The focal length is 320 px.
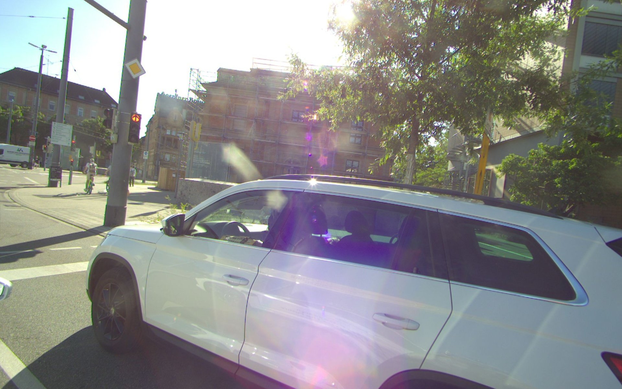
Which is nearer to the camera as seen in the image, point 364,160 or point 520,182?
point 520,182

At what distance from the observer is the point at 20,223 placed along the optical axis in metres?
8.06

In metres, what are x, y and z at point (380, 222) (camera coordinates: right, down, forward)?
(0.40, 0.11, 1.88)

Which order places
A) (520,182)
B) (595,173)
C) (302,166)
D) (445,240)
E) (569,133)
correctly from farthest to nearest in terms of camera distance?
(302,166)
(520,182)
(595,173)
(569,133)
(445,240)

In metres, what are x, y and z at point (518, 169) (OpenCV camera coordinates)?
(13.28, -2.07, 20.57)

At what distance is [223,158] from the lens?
2436 centimetres

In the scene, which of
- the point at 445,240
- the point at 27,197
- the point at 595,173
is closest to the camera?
the point at 445,240

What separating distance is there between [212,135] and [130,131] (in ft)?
80.6

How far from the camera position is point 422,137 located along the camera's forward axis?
17.6 ft

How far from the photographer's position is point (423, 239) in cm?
177

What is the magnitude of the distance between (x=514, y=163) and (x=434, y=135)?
1931 cm

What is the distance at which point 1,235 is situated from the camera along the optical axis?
6497 mm

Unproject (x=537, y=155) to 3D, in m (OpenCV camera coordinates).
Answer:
(13.70, -2.79, 19.44)

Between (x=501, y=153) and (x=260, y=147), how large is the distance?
2244 cm

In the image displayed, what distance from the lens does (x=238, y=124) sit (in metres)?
33.6

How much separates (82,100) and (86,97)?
1.86 meters

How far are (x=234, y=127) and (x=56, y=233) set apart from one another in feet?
90.3

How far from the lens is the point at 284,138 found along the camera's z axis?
1279 inches

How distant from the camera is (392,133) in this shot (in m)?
5.63

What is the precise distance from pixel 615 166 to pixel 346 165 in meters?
20.7

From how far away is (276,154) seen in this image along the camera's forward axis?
107 ft

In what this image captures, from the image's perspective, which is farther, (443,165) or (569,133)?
(443,165)

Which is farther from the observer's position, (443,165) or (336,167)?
(443,165)
